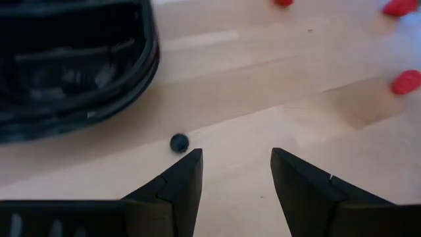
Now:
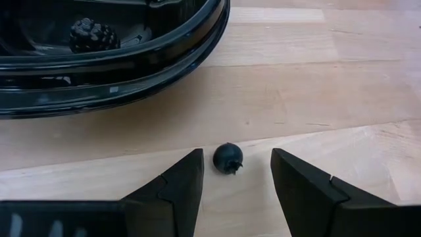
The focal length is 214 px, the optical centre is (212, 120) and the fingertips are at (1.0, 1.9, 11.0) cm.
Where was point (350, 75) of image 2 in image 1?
[262, 72]
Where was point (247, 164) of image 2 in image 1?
[194, 145]
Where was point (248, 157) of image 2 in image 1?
[194, 140]
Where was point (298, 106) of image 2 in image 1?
[226, 101]
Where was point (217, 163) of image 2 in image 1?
[173, 147]
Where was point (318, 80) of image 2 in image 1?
[239, 80]
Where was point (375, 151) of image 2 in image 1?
[282, 121]
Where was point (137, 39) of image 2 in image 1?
[106, 73]
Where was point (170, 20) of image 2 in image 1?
[127, 56]
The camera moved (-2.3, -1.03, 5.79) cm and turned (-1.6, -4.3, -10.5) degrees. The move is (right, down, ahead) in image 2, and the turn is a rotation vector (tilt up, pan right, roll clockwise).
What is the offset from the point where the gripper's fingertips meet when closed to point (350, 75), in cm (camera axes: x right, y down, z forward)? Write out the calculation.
In image 1: (262, 72)
Lens distortion: small
Corrected for the turn = (262, 72) rotated by (1.6, 4.3, 10.5) degrees = (288, 76)
Parallax in x = 288 − 350 = -62 px
Pixels from centre = 288 − 212 = 76 px
Depth = (focal length × move right − pixels from centre × move ahead) ÷ parallax = (214 × (-2.3) − 76 × 5.79) ÷ (-62) = (-492.2 − 440.04) ÷ (-62) = -932.24 ÷ (-62) = 15.0 cm
Right of the camera = (x − centre x) × depth ÷ focal length = (350 − 212) × 15.0 ÷ 214 = 9.7 cm
Down from the camera = (y − centre y) × depth ÷ focal length = (75 − 120) × 15.0 ÷ 214 = -3.2 cm
From the fingertips = (right, down, depth) − fingertips = (9.7, -3.2, 15.0) − (1.0, 1.9, 11.0) = (8.7, -5.1, 4.0) cm
Between the fingers? no
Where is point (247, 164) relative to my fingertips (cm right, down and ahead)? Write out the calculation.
In image 1: (194, 145)
Lens distortion: small
Corrected for the turn = (194, 145) rotated by (1.6, 4.3, 10.5) degrees = (206, 137)
Parallax in x = 206 − 247 = -41 px
Pixels from centre = 206 − 212 = -6 px
Depth = (focal length × move right − pixels from centre × move ahead) ÷ parallax = (214 × (-2.3) − (-6) × 5.79) ÷ (-41) = (-492.2 − (-34.74)) ÷ (-41) = -457.46 ÷ (-41) = 11.2 cm
Right of the camera = (x − centre x) × depth ÷ focal length = (247 − 212) × 11.2 ÷ 214 = 1.8 cm
Down from the camera = (y − centre y) × depth ÷ focal length = (164 − 120) × 11.2 ÷ 214 = 2.3 cm
From the fingertips = (right, down, depth) − fingertips = (1.8, 2.3, 11.2) − (1.0, 1.9, 11.0) = (0.8, 0.4, 0.2) cm
Between the fingers? yes
